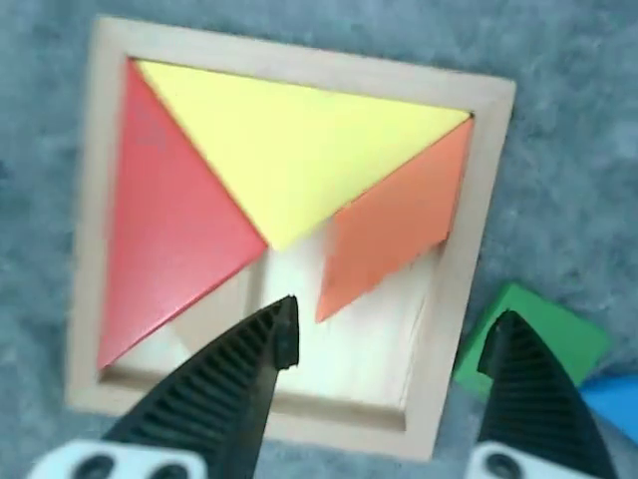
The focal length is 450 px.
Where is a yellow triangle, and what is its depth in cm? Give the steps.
Location: (298, 149)
Edges: (277, 249), (302, 86)
Size in the image = sqrt((302 - 277)**2 + (249 - 86)**2) = 165 px
Physical size ~ 4.8 cm
Distance from the camera = focal length * physical size / size in the image = 450 * 4.8 / 165 = 13.1 cm
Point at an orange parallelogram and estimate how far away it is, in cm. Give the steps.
Location: (395, 229)
Edges: (370, 186), (418, 255)
Size in the image = sqrt((418 - 370)**2 + (255 - 186)**2) = 84 px
Physical size ~ 2.5 cm
Distance from the camera = focal length * physical size / size in the image = 450 * 2.5 / 84 = 13.4 cm
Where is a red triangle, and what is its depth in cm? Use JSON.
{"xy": [168, 219], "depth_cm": 13.6}
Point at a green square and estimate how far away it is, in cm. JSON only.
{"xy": [564, 336], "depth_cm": 14.0}
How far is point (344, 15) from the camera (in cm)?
13.5
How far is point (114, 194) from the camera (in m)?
0.136
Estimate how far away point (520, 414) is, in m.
0.087
